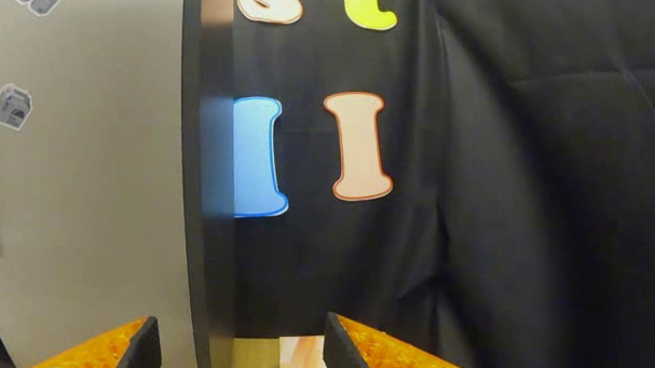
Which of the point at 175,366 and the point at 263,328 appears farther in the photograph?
the point at 263,328

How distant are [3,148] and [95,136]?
0.10 meters

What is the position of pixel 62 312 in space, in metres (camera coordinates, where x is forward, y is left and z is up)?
(0.261, 0.271, -0.164)

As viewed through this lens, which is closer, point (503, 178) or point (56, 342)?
point (56, 342)

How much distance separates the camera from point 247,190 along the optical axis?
74.9 centimetres

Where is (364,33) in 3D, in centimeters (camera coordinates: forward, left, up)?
(93.4, -13.1, 49.8)

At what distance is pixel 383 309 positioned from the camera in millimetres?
993

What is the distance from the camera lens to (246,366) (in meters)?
0.67

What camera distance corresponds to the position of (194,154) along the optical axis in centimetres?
28.3

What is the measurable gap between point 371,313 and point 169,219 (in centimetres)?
86.0

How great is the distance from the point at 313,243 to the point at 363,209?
0.563 feet

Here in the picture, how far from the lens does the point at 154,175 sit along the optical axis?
0.897 feet

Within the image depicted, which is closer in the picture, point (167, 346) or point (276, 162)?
point (167, 346)

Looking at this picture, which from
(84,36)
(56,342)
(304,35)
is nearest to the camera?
(84,36)

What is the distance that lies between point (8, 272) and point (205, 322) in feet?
0.75

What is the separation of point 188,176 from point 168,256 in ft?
0.30

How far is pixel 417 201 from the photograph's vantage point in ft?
3.23

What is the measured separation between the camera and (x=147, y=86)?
0.838 ft

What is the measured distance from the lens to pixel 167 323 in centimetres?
30.5

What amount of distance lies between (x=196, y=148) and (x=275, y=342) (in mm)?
711

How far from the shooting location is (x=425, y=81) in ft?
3.25

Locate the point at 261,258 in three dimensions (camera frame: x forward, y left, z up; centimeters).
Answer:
(81.7, 15.7, -21.0)

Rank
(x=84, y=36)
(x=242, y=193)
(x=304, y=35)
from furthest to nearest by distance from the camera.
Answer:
(x=304, y=35) > (x=242, y=193) > (x=84, y=36)
